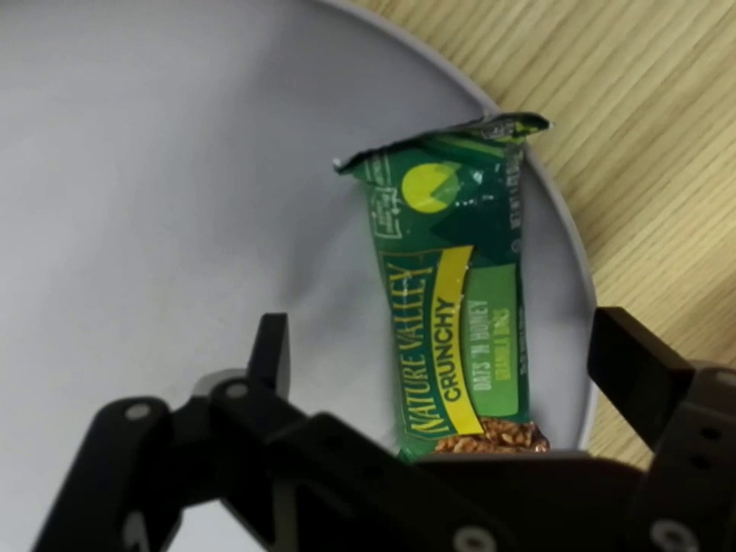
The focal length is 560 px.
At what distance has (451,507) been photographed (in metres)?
0.076

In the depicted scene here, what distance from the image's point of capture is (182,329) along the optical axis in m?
0.182

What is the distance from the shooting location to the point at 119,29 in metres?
0.142

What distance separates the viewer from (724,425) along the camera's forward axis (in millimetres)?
96

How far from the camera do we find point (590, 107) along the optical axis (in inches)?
6.76

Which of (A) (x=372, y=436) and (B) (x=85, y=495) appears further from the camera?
(A) (x=372, y=436)

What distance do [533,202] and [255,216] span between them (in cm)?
8.3

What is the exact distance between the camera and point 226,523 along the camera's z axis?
212 millimetres

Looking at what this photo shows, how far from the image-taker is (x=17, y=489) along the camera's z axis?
198mm

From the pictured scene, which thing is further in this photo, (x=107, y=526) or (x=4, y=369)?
(x=4, y=369)

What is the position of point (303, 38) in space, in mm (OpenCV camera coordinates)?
(-17, -63, 148)

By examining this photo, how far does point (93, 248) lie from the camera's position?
0.169m

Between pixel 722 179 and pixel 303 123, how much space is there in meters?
0.134

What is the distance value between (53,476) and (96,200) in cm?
10.6

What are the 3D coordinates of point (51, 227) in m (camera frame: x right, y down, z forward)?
(-0.097, -0.015, 0.165)

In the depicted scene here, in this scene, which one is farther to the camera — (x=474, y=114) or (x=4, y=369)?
(x=4, y=369)

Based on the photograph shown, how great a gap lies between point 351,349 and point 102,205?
0.300 feet

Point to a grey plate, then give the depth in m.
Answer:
(70,231), 0.166 m
